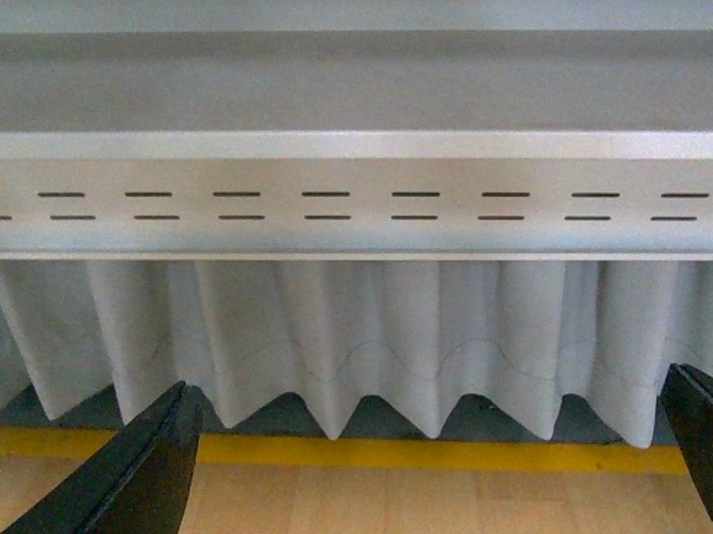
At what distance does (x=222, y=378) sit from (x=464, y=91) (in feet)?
1.586

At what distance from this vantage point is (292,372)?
79.9 centimetres

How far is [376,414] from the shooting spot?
0.817 meters

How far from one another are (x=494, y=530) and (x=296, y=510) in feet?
0.808

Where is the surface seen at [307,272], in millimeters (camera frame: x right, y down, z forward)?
(-60, 7, 712)

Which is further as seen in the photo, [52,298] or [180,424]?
[52,298]

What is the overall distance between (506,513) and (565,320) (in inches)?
10.08

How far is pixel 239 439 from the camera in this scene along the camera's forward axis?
2.603 feet

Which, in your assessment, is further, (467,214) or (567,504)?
(567,504)

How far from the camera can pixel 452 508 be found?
729mm

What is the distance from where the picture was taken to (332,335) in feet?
2.451

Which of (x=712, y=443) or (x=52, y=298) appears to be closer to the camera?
(x=712, y=443)

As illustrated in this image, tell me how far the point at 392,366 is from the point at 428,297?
107mm

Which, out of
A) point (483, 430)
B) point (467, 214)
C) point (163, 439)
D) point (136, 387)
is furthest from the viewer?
point (483, 430)

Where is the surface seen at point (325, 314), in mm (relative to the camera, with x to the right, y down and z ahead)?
(-40, 61, 746)

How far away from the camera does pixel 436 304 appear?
0.735 meters

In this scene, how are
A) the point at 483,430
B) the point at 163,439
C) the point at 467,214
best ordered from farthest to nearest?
the point at 483,430 → the point at 467,214 → the point at 163,439

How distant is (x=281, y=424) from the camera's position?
81.5 centimetres

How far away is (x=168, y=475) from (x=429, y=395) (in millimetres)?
666

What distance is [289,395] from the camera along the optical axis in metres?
0.818

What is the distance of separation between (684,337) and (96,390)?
2.621 feet

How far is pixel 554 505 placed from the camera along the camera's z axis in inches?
28.66

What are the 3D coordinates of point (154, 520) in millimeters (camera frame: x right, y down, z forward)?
(-30, 37, 85)
